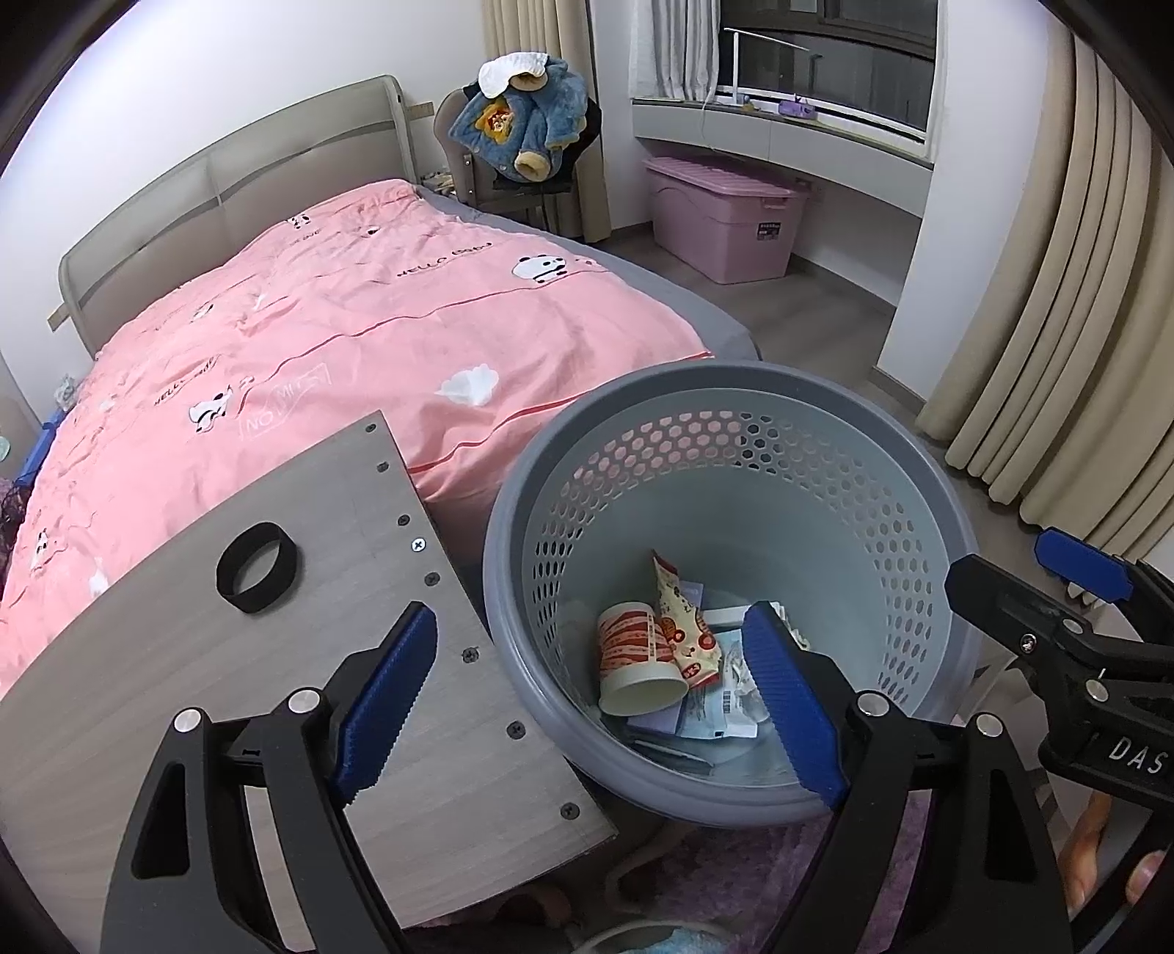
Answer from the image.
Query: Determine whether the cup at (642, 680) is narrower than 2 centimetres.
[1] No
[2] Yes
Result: [1]
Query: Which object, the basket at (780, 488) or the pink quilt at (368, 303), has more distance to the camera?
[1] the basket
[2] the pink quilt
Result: [2]
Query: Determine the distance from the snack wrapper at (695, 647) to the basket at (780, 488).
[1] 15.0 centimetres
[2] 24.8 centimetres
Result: [1]
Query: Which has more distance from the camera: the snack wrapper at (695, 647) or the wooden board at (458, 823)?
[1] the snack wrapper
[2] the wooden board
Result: [1]
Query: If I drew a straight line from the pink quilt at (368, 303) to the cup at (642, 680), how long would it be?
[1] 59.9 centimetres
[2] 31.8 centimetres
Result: [1]
